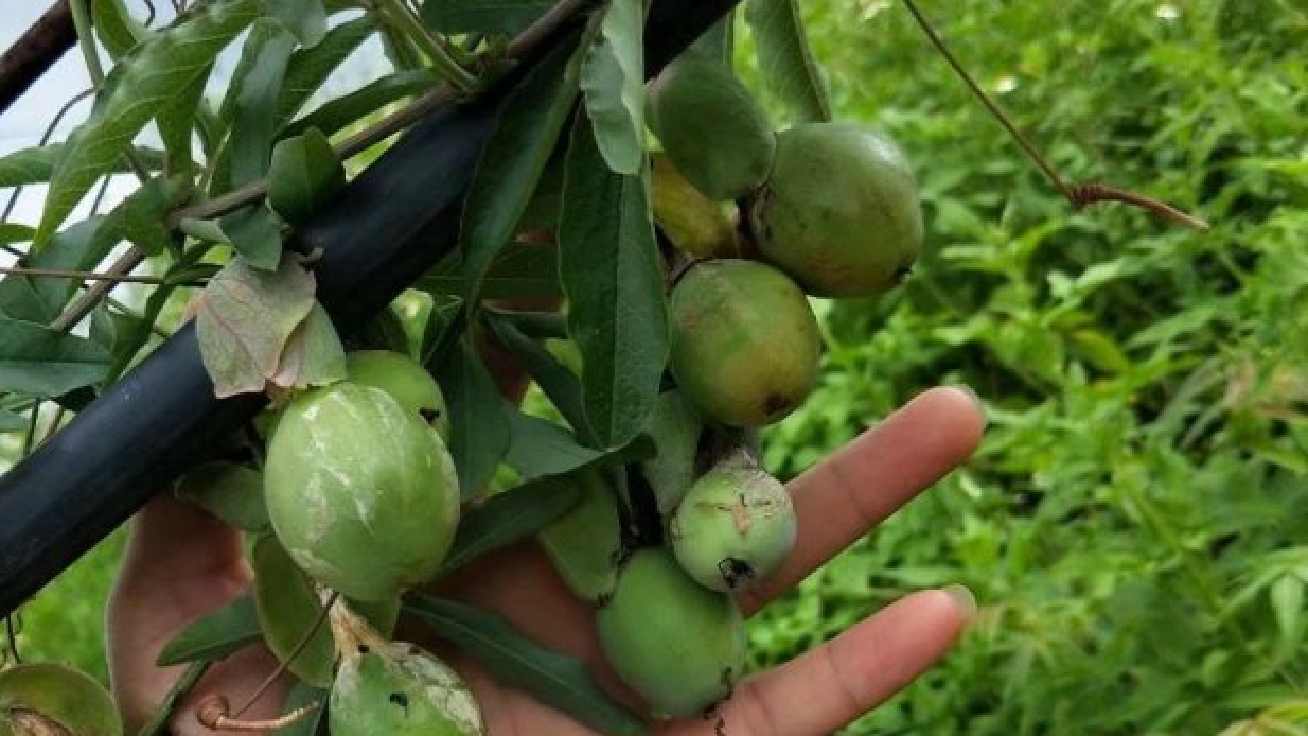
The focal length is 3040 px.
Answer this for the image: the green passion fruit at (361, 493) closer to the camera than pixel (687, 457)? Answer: Yes.
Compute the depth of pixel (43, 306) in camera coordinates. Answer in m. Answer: About 0.531 m.
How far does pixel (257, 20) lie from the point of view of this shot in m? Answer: About 0.496 m.
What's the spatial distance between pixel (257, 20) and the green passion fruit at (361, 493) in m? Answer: About 0.080 m.
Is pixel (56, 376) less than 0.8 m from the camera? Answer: Yes.
